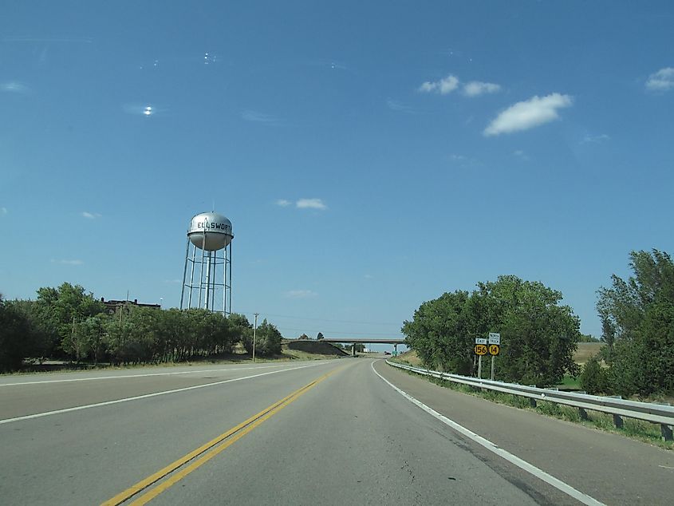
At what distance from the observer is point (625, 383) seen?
4259 cm

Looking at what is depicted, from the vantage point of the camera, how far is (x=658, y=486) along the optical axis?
24.7 feet

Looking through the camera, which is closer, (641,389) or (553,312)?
(641,389)

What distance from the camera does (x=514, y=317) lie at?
5484cm

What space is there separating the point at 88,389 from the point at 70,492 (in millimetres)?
14868

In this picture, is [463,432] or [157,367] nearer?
[463,432]

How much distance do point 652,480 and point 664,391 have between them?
38244 mm

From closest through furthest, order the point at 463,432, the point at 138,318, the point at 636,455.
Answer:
the point at 636,455 → the point at 463,432 → the point at 138,318

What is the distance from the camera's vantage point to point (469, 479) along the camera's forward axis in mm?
7680

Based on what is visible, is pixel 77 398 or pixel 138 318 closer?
pixel 77 398

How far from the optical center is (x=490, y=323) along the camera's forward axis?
2411 inches

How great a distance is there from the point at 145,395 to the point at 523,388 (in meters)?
13.0

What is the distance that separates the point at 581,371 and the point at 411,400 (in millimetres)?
43250

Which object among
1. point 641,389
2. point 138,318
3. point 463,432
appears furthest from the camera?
point 138,318

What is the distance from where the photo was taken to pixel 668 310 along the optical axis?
42.2m

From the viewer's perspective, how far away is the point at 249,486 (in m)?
6.90

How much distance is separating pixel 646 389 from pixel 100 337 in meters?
61.5

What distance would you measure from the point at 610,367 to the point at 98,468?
172ft

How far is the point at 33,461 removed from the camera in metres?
7.91

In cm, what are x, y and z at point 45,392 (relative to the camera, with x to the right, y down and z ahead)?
(-935, 447, 1825)

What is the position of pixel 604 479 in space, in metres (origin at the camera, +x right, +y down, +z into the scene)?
(3.70, 3.13, 7.88)

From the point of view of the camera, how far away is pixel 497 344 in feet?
93.5

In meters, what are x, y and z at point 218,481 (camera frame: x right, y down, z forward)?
(-1.48, 2.85, 7.09)
